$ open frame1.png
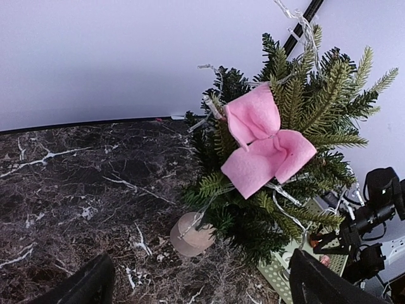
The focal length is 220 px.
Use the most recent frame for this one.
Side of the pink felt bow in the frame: right.
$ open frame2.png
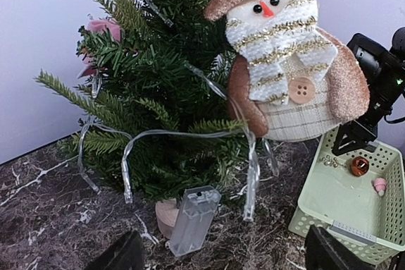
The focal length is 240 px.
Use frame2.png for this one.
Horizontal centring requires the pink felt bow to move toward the right.
